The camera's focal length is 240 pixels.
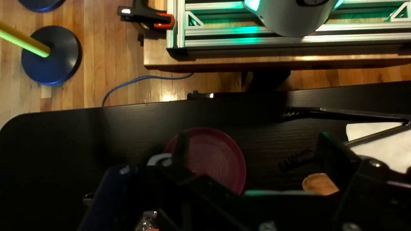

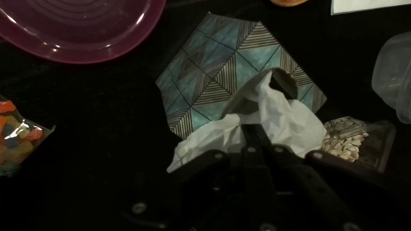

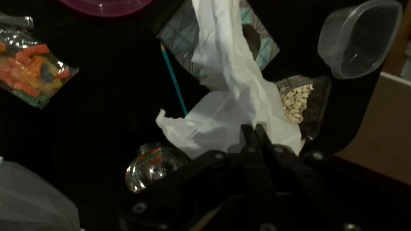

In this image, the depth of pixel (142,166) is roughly 47 cm.
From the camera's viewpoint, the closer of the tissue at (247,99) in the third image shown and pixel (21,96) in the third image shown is the tissue at (247,99) in the third image shown.
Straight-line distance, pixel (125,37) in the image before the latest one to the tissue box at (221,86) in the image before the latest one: 14 cm.
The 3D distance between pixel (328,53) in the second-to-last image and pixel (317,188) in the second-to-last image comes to 33 cm.
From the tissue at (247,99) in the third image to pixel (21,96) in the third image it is 34 cm.
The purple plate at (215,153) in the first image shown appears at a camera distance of 52 cm.
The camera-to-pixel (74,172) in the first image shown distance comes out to 54 cm.
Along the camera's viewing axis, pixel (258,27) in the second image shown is 18 cm out.
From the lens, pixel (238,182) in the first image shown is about 51 cm away.
